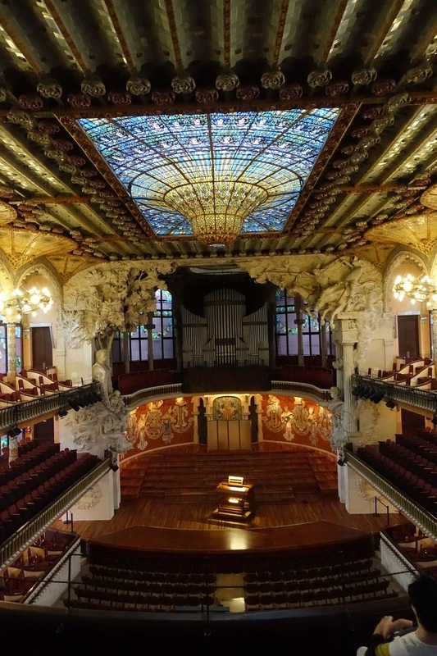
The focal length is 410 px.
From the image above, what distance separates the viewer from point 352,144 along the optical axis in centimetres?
661

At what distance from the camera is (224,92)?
5047 millimetres

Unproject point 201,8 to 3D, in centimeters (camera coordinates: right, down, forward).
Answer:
(-17, -310, 402)

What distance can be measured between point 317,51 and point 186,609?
10.1m

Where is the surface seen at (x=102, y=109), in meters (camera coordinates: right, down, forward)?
(-1.43, -2.69, 5.11)

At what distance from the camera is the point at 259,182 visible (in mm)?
7965

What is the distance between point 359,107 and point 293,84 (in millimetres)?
1163

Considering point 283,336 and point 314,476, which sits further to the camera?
point 283,336

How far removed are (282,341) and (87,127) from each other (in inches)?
684

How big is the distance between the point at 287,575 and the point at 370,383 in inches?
257

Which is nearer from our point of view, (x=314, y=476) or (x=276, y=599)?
(x=276, y=599)

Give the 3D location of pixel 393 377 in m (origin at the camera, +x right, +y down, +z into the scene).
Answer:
(5.91, 1.67, 13.97)

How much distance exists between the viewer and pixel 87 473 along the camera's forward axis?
46.6 ft

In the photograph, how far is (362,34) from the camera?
434 cm

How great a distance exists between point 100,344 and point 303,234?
9.04m

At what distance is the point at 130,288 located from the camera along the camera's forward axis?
16.0 meters

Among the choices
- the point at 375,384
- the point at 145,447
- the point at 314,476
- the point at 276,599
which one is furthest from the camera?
the point at 145,447

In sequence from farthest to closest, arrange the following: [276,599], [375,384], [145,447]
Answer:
[145,447]
[375,384]
[276,599]

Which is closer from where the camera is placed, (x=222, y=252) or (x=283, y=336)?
(x=222, y=252)

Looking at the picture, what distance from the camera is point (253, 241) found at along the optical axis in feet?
45.6

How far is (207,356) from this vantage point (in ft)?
69.0

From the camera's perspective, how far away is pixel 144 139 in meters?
6.27

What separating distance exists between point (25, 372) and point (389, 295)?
1356 cm
